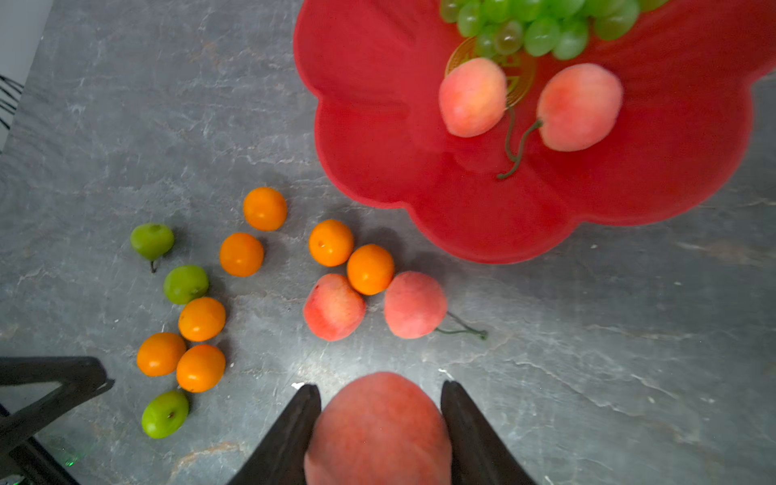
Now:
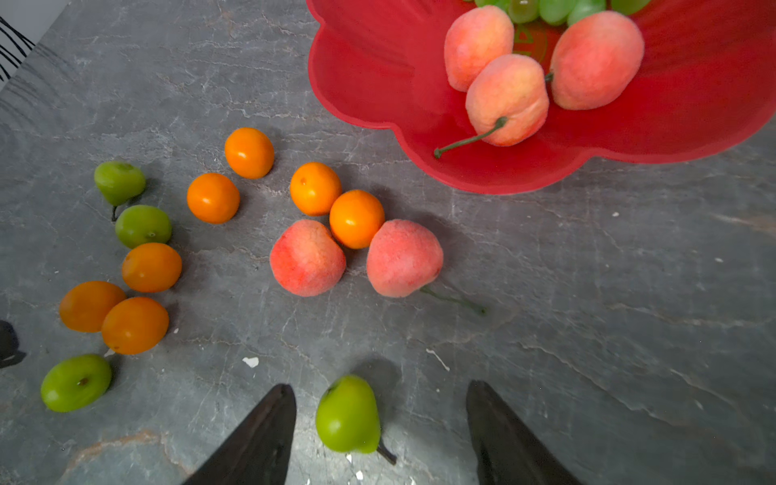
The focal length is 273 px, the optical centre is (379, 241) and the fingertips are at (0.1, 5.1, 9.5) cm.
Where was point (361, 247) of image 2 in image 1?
[377, 293]
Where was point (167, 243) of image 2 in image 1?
[208, 294]
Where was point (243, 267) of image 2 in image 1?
[278, 309]
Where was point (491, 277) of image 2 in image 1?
[488, 307]
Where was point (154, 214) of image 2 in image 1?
[193, 272]
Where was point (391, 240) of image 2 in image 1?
[403, 299]
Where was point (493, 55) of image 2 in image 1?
[488, 112]
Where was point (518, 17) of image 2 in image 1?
[504, 51]
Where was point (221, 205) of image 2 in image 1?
[250, 262]
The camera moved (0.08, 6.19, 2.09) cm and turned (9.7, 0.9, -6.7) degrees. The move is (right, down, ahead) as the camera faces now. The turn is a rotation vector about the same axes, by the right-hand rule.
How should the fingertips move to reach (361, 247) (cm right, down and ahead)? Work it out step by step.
Match in image 1: (377, 293)
Lens distortion: small
Without the rotation = (377, 293) rotated by (-9.7, -0.9, 6.7) degrees = (363, 342)
Disparity in y = 342 - 247 = 95 px
Pixels from centre = 342 - 241 = 101 px
Depth = (focal length * move down - pixels from centre * move ahead) / disparity = (273 * 6.19 - 101 * 2.09) / 95 = (1689.87 - 211.09) / 95 = 1478.78 / 95 = 15.6 cm
Right of the camera = (x - centre x) * depth / focal length = (361 - 379) * 15.6 / 273 = -1.0 cm
Down from the camera = (y - centre y) * depth / focal length = (247 - 241) * 15.6 / 273 = 0.3 cm
Offset = (right, down, depth) - fingertips = (-1.0, 0.3, 15.6) - (0.1, 5.1, 9.5) = (-1.1, -4.8, 6.1) cm
Is that point where the fingertips would close? no
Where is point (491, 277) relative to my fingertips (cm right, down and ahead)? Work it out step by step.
Match in image 1: (488, 307)
Lens distortion: small
Without the rotation = (488, 307) rotated by (-9.7, -0.9, 6.7) degrees = (478, 371)
Disparity in y = 371 - 277 = 94 px
Pixels from centre = 371 - 241 = 130 px
Depth = (focal length * move down - pixels from centre * move ahead) / disparity = (273 * 6.19 - 130 * 2.09) / 94 = (1689.87 - 271.7) / 94 = 1418.17 / 94 = 15.1 cm
Right of the camera = (x - centre x) * depth / focal length = (491 - 379) * 15.1 / 273 = 6.2 cm
Down from the camera = (y - centre y) * depth / focal length = (277 - 241) * 15.1 / 273 = 2.0 cm
Offset = (right, down, depth) - fingertips = (6.2, 2.0, 15.1) - (0.1, 5.1, 9.5) = (6.1, -3.1, 5.6) cm
Is that point where the fingertips would close? no
